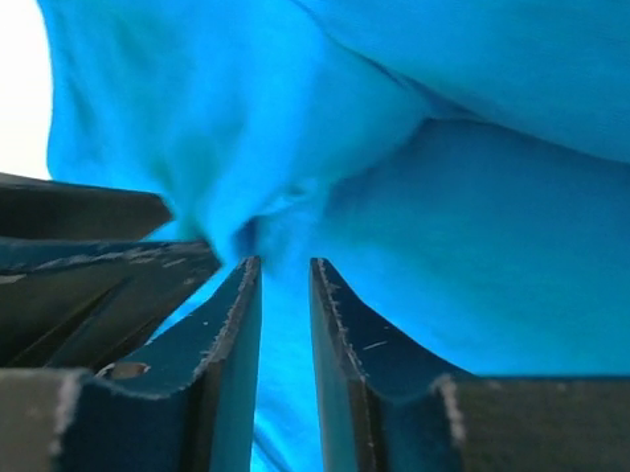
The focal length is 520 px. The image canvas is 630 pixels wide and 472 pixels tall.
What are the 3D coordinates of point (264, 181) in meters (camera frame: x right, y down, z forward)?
(-0.021, -0.021, 0.197)

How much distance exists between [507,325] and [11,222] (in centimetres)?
17.8

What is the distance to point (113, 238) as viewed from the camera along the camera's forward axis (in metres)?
0.209

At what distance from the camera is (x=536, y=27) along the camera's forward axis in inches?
5.04

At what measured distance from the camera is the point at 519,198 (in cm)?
14.5

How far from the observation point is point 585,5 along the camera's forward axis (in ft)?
0.395

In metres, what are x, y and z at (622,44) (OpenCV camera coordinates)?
(0.071, -0.044, 0.118)

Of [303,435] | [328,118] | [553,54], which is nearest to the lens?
[553,54]

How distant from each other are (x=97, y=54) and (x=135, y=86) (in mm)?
39

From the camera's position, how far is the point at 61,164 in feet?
1.113

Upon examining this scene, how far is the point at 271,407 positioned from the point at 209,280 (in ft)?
0.268

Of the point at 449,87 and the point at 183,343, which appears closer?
the point at 183,343

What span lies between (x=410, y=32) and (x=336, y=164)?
5.0 centimetres

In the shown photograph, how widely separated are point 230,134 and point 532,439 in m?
0.191

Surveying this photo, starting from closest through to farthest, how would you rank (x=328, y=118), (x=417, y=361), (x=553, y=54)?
(x=417, y=361) < (x=553, y=54) < (x=328, y=118)

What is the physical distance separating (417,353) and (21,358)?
12.6 cm

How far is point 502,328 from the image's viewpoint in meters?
0.159

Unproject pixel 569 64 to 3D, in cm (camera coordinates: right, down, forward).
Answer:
(6.2, -4.2, 12.6)

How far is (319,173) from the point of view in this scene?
0.595 ft

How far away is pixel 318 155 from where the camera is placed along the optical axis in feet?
0.585

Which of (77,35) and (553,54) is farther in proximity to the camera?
(77,35)

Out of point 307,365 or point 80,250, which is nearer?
point 80,250

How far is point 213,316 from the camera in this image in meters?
0.101
